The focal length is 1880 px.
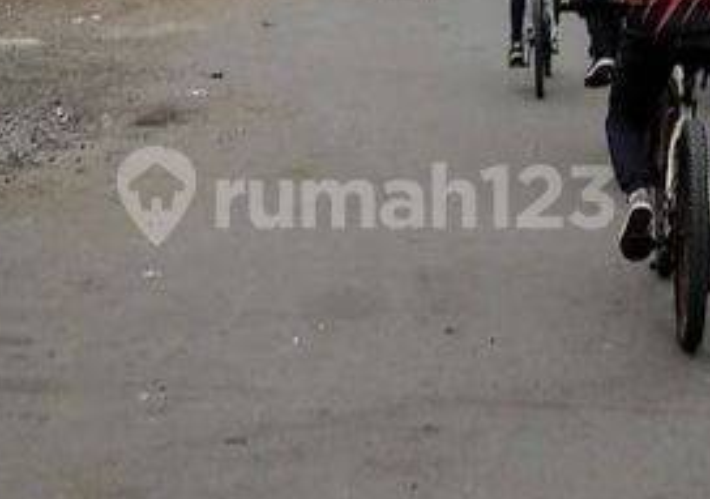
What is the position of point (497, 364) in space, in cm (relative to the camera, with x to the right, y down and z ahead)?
(45, 36, 588)

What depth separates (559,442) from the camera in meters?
5.10

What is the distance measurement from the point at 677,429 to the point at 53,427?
174 cm

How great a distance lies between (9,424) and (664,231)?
8.09 ft

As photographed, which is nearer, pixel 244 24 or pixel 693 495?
pixel 693 495

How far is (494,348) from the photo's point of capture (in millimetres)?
6064

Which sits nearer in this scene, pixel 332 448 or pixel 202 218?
pixel 332 448

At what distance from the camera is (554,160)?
9244mm

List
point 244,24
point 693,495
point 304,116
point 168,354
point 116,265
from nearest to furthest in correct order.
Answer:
point 693,495
point 168,354
point 116,265
point 304,116
point 244,24

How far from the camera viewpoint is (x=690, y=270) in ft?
19.1

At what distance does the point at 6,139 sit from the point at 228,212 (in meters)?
2.36

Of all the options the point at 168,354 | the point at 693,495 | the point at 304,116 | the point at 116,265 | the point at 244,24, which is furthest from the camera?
the point at 244,24

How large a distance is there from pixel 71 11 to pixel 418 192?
9097 millimetres

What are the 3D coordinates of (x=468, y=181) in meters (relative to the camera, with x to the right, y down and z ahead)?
(0.53, -0.32, 8.76)

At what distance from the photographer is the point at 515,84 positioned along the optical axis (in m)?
11.8

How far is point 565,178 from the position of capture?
8.79 metres

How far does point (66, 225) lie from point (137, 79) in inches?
179

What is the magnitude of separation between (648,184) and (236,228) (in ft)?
6.76

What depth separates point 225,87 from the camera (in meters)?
12.0

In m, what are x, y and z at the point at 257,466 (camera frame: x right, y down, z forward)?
(-0.26, 0.57, 4.94)

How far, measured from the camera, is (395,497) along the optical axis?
4691 mm

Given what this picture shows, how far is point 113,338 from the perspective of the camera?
20.5 feet
